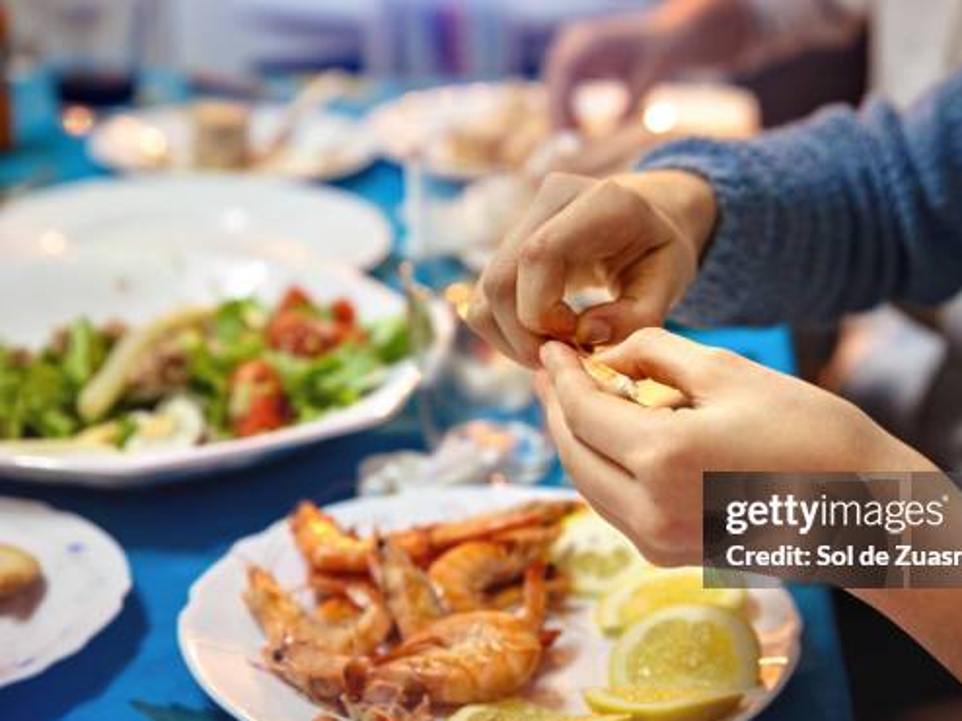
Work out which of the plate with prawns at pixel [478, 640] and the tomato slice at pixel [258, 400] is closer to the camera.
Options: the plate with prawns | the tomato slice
the plate with prawns
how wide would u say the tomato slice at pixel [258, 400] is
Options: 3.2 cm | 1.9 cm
3.2 cm
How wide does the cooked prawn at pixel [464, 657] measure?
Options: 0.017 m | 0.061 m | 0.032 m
0.032 m
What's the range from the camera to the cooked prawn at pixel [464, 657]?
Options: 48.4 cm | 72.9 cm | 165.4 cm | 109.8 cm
72.9 cm
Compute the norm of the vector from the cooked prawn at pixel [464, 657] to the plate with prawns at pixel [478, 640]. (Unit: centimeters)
1.2 cm
